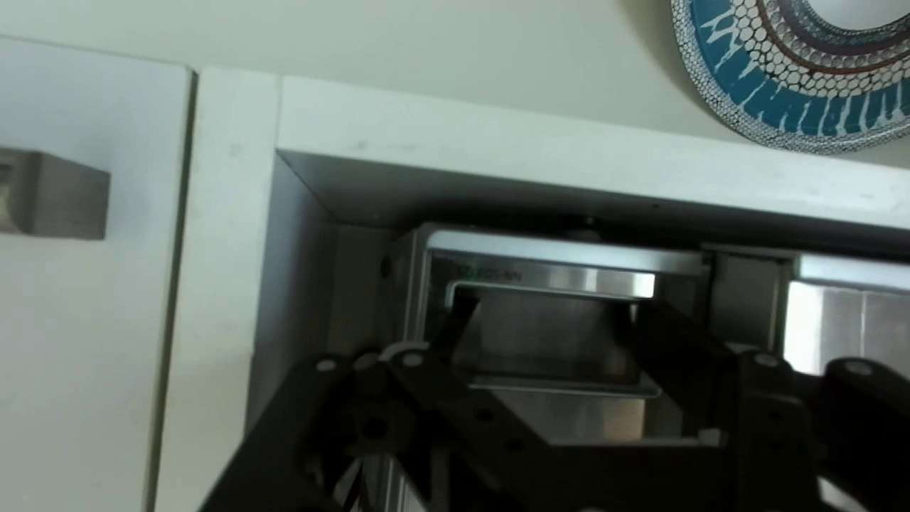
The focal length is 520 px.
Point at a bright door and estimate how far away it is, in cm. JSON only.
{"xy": [860, 321], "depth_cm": 15.0}
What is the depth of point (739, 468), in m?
0.080
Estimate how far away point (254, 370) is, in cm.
13.3
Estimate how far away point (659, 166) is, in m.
0.147
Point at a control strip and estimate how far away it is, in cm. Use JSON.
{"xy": [540, 273], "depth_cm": 15.5}
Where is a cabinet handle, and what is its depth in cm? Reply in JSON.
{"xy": [65, 192], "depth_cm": 10.7}
